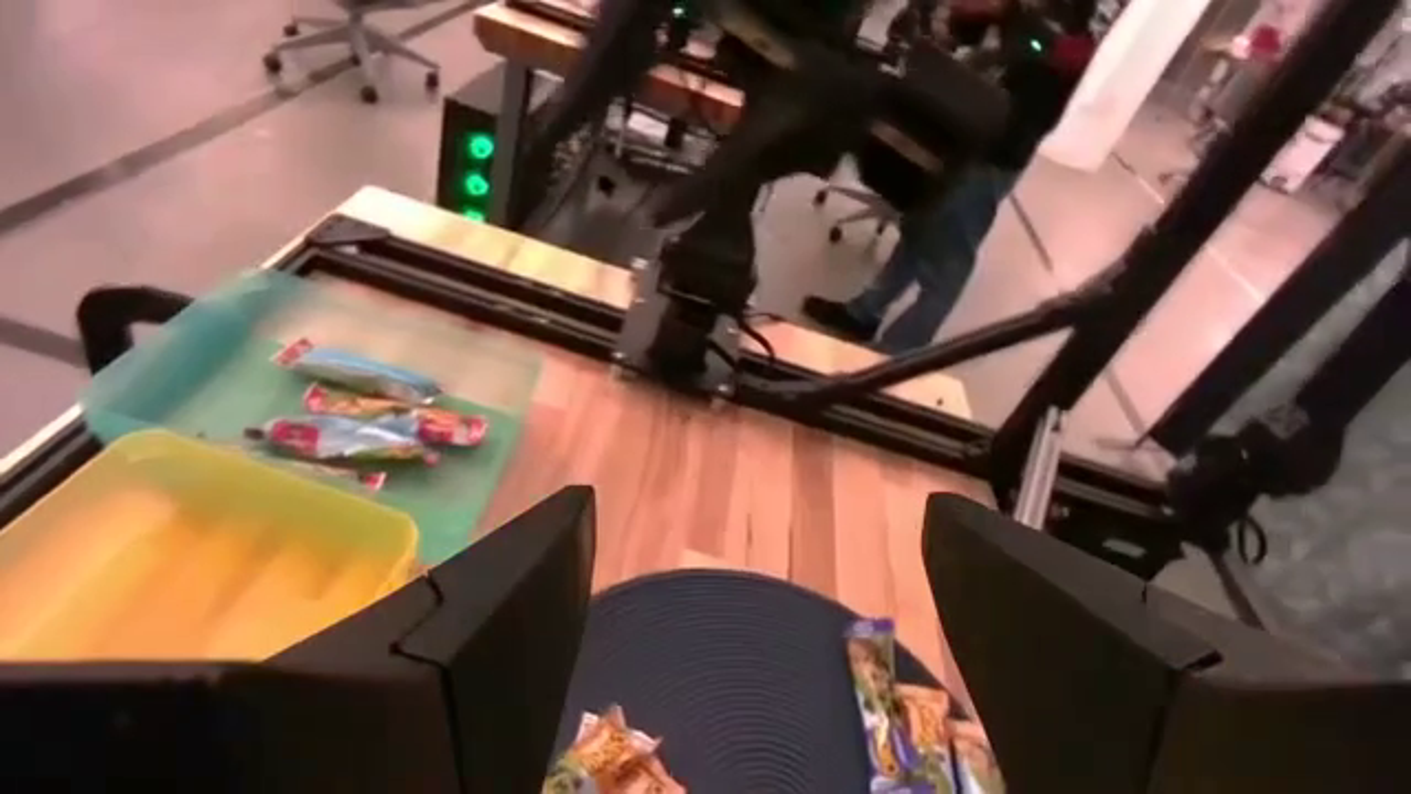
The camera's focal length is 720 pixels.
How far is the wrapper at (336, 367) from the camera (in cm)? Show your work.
Physical span ≈ 13.6 cm
Edges: (282, 351), (434, 396)
Apparent span = √((434 - 282)² + (396 - 351)²) = 159 px
Distance from the camera = focal length × physical span / apparent span = 720 × 13.6 / 159 = 61.6 cm
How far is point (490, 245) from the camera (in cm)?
85.0
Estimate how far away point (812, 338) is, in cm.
90.2
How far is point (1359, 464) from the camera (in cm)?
235.2
